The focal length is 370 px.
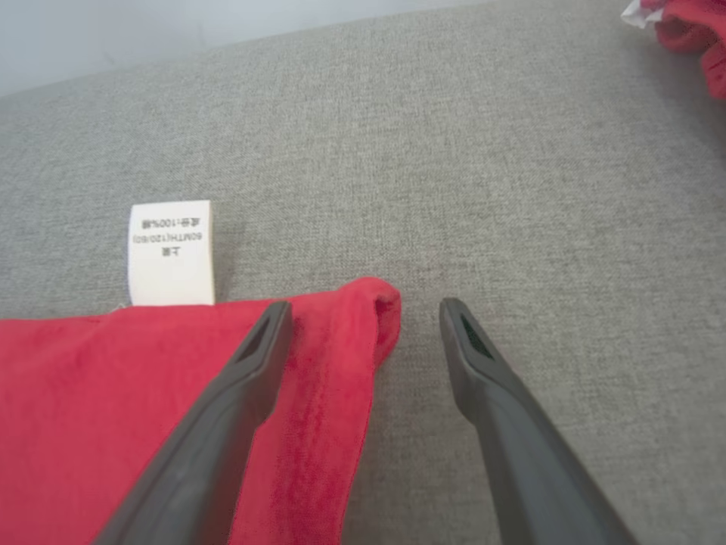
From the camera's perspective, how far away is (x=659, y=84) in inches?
5.91

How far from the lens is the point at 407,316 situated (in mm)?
115

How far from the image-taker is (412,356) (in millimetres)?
108

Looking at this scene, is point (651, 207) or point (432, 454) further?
point (651, 207)

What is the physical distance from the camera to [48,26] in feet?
1.206

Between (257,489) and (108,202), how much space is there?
13.7cm

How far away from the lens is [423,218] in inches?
5.21

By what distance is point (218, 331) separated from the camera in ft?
0.375

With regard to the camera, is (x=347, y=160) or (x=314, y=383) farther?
(x=347, y=160)

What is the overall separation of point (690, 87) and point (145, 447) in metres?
0.237

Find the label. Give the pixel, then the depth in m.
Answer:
(171,253), 0.120 m

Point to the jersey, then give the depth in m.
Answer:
[83,393], 0.112 m

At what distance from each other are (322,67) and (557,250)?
0.486 feet

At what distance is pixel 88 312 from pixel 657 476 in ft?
0.603

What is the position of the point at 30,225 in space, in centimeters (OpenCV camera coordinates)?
(-14.4, -2.0, 16.5)

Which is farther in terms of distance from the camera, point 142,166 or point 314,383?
point 142,166

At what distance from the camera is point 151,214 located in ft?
0.399

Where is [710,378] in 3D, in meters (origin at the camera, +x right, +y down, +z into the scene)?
(0.096, 0.029, 0.093)

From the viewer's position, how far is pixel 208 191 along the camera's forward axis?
157mm
